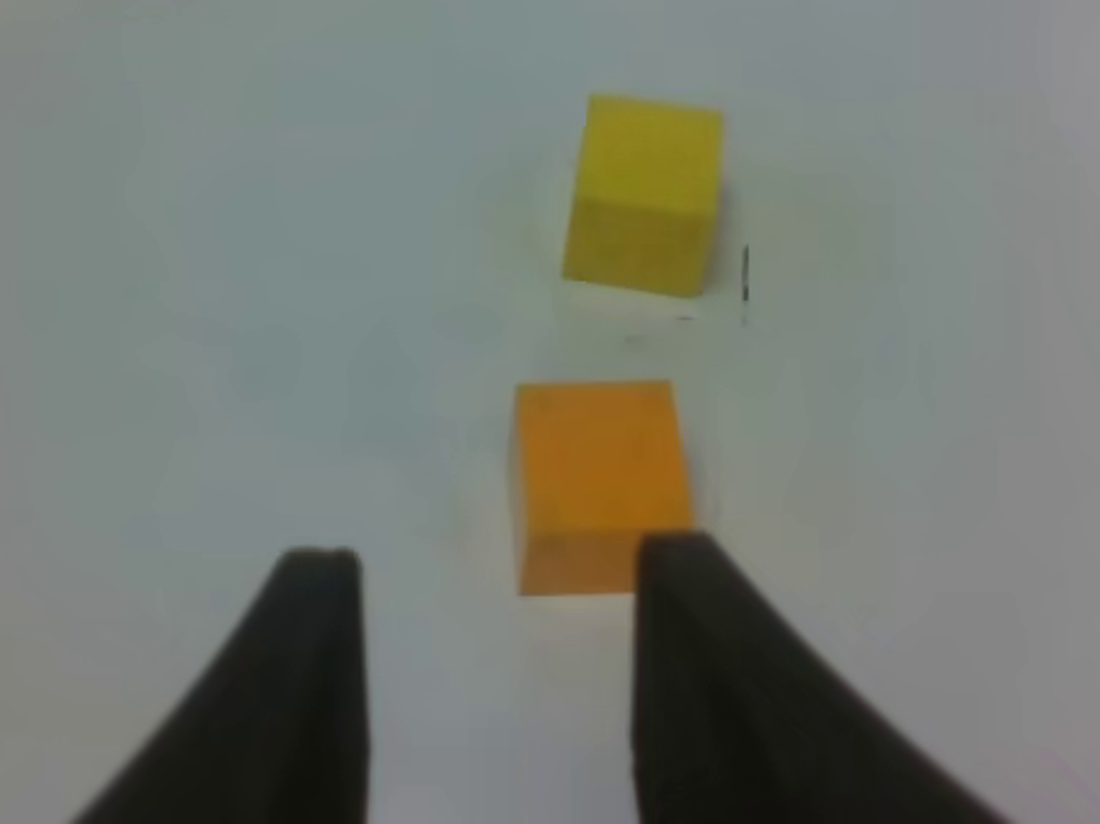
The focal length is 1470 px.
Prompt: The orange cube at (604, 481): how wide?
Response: 4.2 cm

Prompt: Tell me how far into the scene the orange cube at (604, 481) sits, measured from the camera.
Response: 36.0 cm

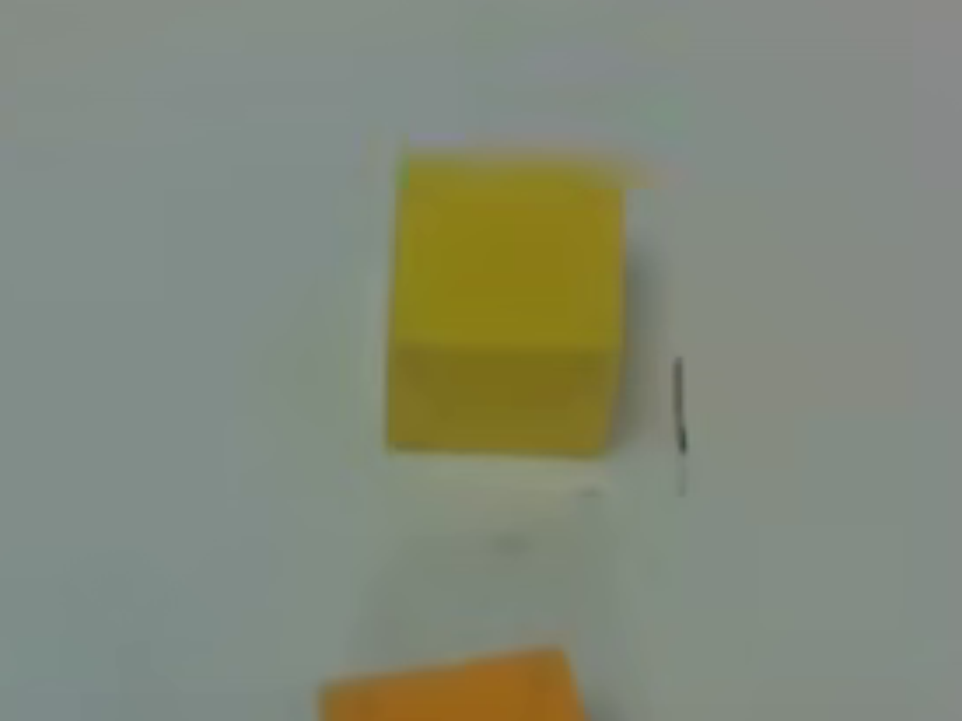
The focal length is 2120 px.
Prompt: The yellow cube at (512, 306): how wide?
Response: 4.0 cm

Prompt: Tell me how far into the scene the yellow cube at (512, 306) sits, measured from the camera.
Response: 36.5 cm

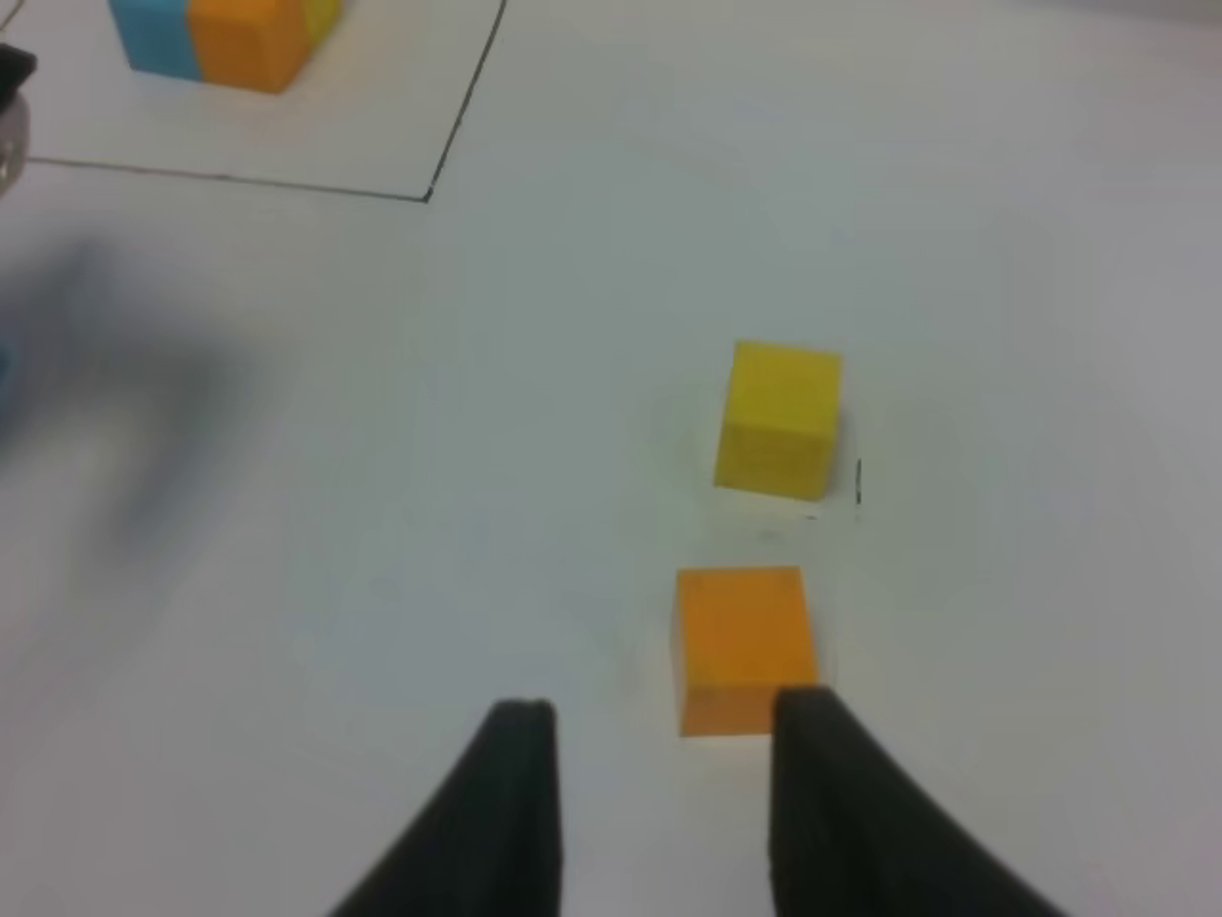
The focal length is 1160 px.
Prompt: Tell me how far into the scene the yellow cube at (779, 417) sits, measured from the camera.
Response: 41.6 cm

